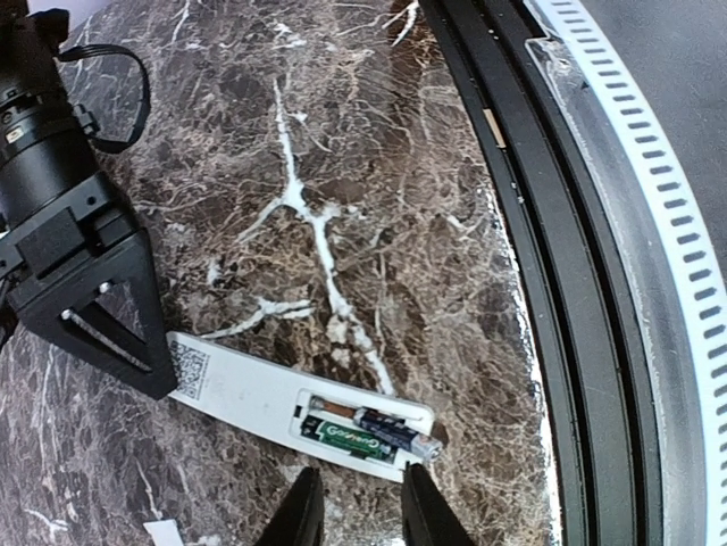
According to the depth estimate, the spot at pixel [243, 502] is eighteen centimetres from the camera.
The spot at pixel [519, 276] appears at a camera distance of nineteen centimetres.
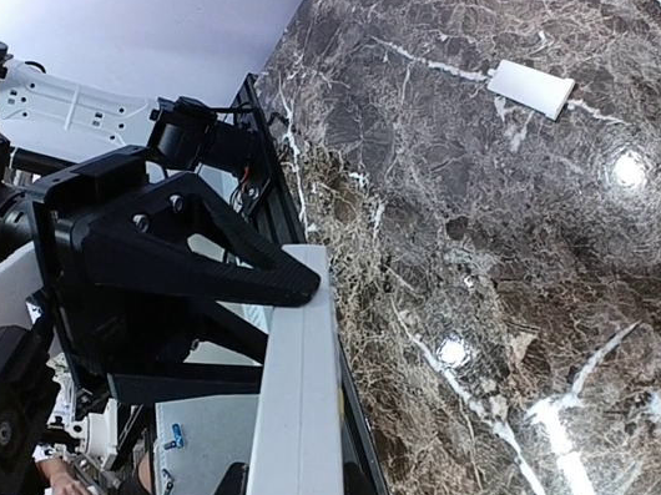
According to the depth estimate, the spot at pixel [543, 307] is twenty centimetres from the camera.
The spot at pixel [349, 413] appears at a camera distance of twenty-nine centimetres.
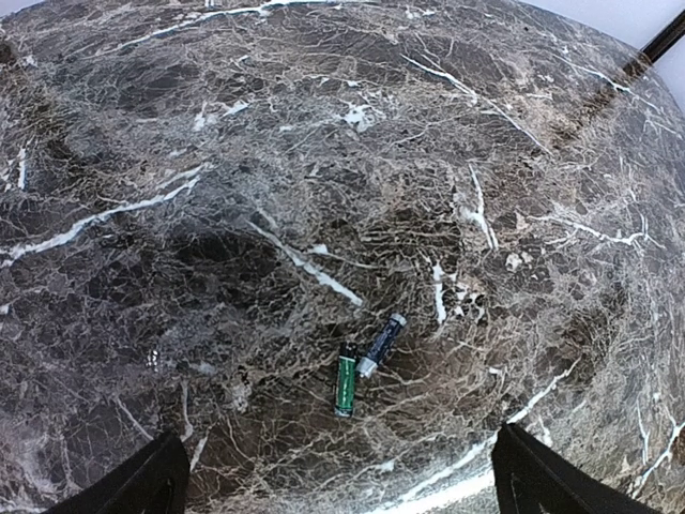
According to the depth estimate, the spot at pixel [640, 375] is twenty-five centimetres from the camera.
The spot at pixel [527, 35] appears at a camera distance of thirty-six centimetres.
